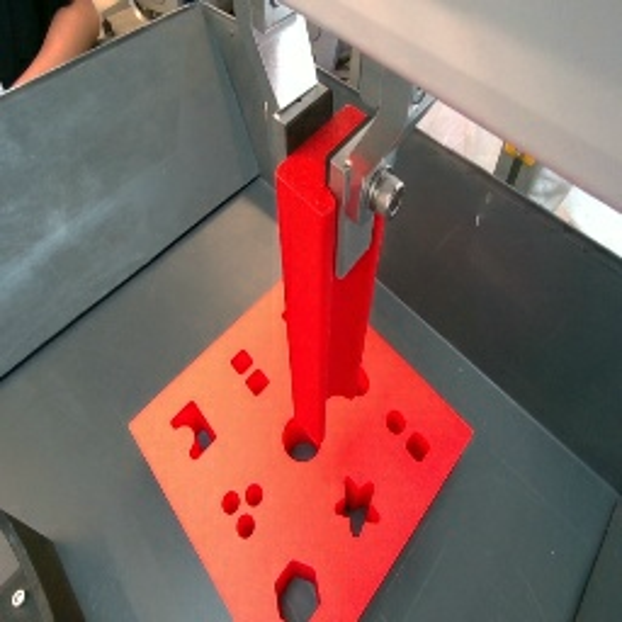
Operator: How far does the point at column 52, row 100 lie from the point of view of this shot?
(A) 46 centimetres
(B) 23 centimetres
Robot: A
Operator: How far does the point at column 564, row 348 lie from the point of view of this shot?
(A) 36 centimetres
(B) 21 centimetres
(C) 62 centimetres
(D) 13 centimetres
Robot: A
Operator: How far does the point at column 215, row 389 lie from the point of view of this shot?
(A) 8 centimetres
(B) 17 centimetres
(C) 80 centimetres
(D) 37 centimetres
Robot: D
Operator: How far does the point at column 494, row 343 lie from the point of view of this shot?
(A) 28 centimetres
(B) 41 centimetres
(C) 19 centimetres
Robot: B
